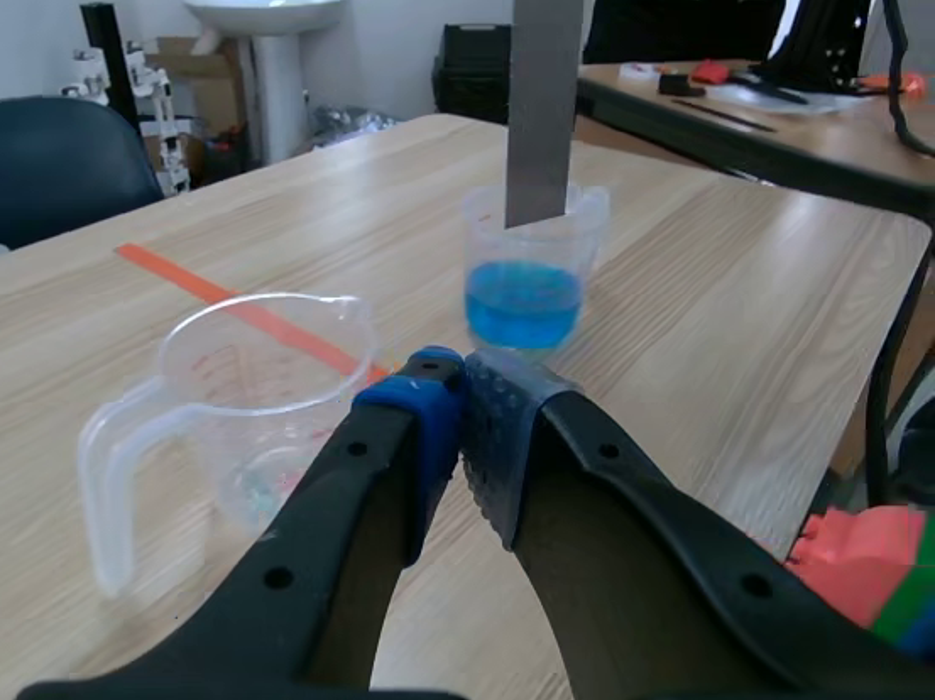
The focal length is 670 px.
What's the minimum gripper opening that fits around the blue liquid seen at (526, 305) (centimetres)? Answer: approx. 7.4cm
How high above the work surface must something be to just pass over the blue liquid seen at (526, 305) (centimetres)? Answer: approx. 6.0cm
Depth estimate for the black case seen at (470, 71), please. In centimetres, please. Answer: approx. 242.0cm
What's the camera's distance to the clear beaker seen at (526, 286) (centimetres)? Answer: approx. 40.8cm
